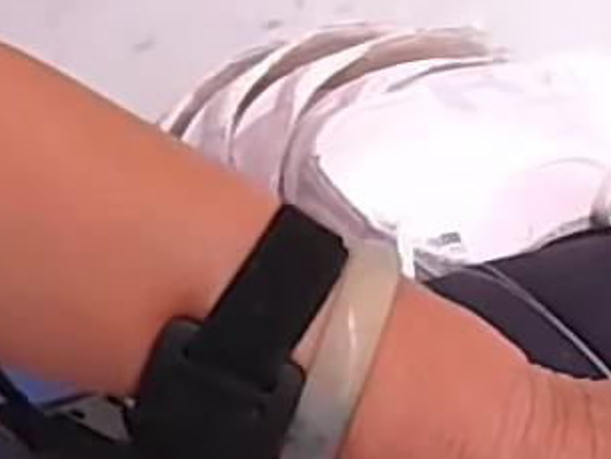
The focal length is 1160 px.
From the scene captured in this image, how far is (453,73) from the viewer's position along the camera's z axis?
56.4 centimetres

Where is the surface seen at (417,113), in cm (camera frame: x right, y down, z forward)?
(5.5, -5.7, 56.5)

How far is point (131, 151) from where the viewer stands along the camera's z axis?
0.945 ft

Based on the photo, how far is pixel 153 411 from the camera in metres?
0.30

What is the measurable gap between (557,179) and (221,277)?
305mm

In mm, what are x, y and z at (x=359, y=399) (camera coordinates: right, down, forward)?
(13, 41, 278)

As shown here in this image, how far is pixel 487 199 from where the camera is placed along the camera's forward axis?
21.89 inches

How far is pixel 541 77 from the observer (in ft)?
1.81

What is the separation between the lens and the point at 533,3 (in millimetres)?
883

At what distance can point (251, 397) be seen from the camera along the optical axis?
0.28 m

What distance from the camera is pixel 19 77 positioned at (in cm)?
28.8

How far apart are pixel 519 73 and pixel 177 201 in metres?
0.31

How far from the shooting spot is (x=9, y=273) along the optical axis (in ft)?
0.90

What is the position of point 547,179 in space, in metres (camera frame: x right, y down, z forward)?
(0.117, -0.024, 0.549)
